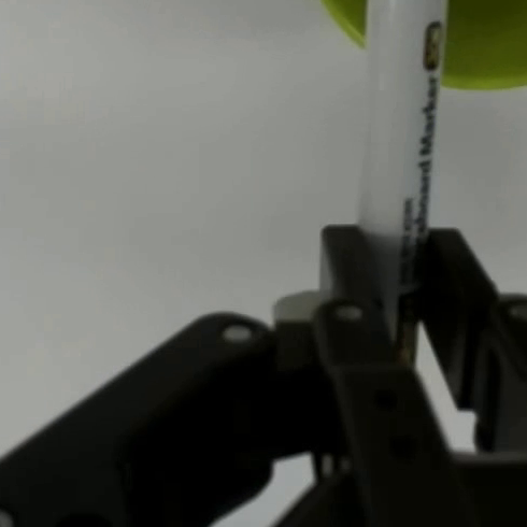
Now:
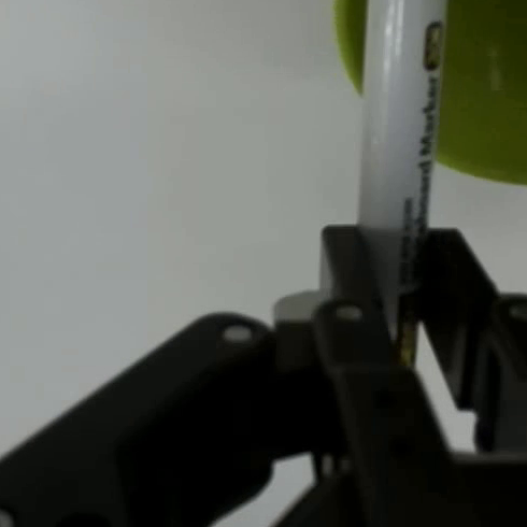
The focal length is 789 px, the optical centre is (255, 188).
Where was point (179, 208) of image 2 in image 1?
[113, 191]
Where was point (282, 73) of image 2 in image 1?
[226, 43]
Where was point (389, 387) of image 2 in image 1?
on the gripper
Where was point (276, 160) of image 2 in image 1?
[216, 137]
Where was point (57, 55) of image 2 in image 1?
out of view
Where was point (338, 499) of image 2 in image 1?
on the gripper
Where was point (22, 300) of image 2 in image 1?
out of view
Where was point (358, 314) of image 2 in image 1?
on the gripper
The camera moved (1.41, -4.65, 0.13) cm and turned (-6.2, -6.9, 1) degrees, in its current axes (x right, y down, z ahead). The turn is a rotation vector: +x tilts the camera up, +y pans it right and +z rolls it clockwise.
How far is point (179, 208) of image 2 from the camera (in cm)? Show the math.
Same point in image 1: (113, 191)
Lens distortion: small
With the camera's turn undone = (113, 191) rotated by (6.2, 6.9, -1) degrees = (208, 107)
Parallax in y = 107 - 208 = -101 px
Pixels from centre = 107 - 188 = -81 px
Depth = (focal length × move down - pixels from centre × move ahead) / parallax = (789 × (-4.65) - (-81) × 0.13) / (-101) = (-3668.85 - (-10.53)) / (-101) = -3658.32 / (-101) = 36.2 cm
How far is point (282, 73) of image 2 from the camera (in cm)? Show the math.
Same point in image 1: (226, 43)
Lens distortion: small
With the camera's turn undone = (226, 43) rotated by (6.2, 6.9, -1) degrees = (318, -48)
Parallax in y = -48 - 73 = -121 px
Pixels from centre = -48 - 188 = -236 px
Depth = (focal length × move down - pixels from centre × move ahead) / parallax = (789 × (-4.65) - (-236) × 0.13) / (-121) = (-3668.85 - (-30.68)) / (-121) = -3638.17 / (-121) = 30.1 cm
